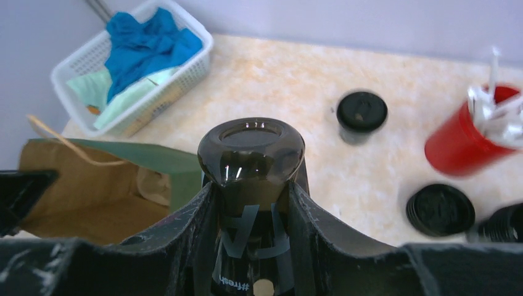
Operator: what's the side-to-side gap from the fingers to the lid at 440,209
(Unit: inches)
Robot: 12.2in right to line up with the lid at 440,209.
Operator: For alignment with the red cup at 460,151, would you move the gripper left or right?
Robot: Going by the photo, right.
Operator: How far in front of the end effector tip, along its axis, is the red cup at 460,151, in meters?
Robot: Around 0.198m to go.
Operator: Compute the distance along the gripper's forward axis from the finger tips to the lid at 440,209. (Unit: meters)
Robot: Approx. 0.131m.
